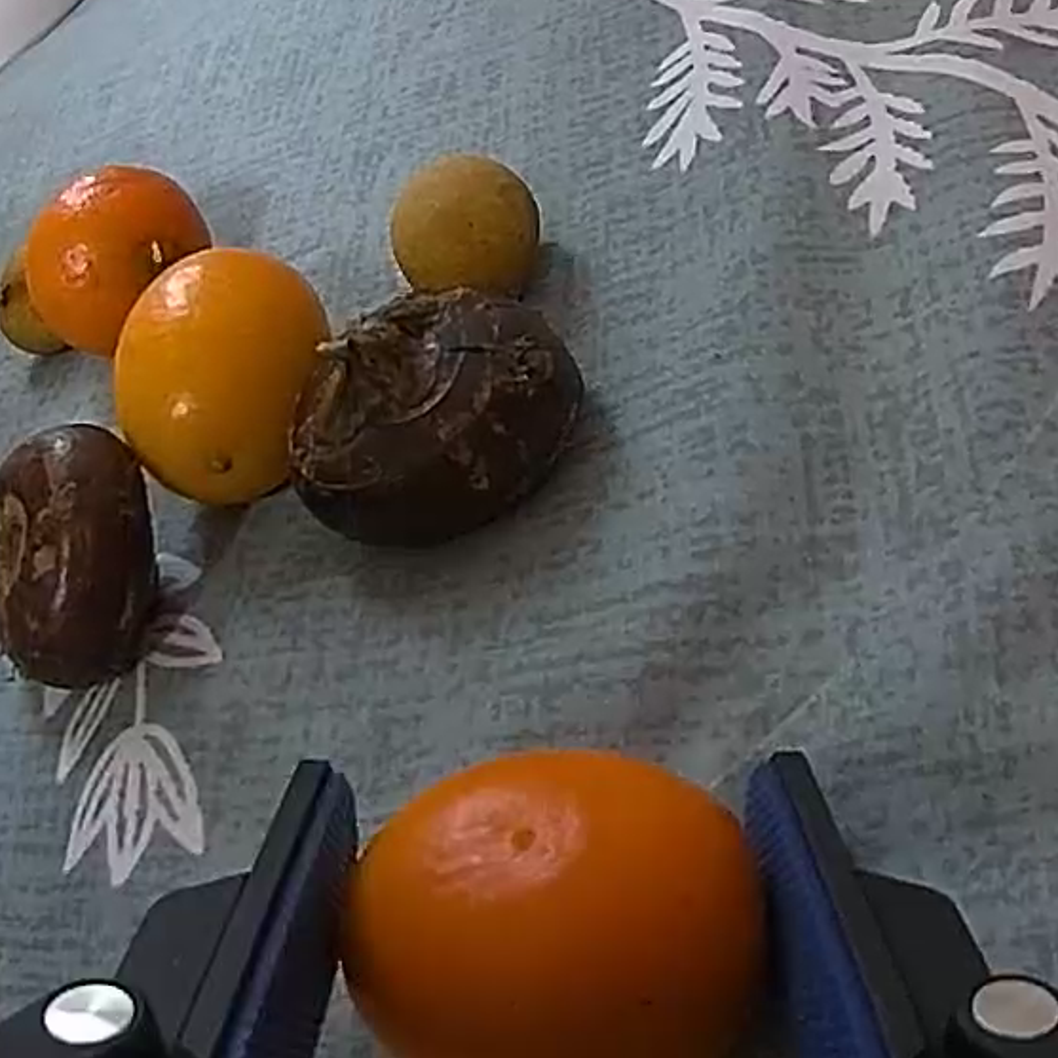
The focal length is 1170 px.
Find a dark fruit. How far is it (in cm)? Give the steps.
Pixel: (424, 426)
Edge pixels: (295, 417), (576, 417)
Size in the image = 576 - 295 = 281 px
Real size ≈ 4.0 cm
Distance from the camera = focal length · real size / size in the image = 1170 · 4.0 / 281 = 16.7 cm
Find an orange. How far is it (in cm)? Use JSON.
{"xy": [551, 922], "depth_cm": 9.3}
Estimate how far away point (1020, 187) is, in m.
0.166
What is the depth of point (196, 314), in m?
0.178
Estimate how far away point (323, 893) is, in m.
0.102
